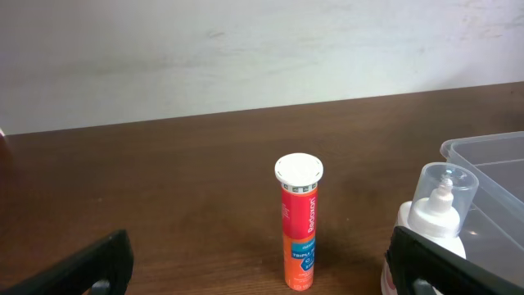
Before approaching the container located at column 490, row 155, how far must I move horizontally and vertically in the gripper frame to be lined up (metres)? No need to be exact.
right: 0.23 metres, then down: 0.05 metres
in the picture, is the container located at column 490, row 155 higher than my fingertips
yes
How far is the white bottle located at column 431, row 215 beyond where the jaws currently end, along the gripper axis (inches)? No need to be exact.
3 inches
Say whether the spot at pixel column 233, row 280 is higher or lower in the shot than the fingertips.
lower
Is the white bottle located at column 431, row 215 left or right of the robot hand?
right
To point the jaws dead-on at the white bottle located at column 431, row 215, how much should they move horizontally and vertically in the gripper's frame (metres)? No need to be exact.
right: 0.12 metres, then down: 0.05 metres
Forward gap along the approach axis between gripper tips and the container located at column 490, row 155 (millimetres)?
167 millimetres
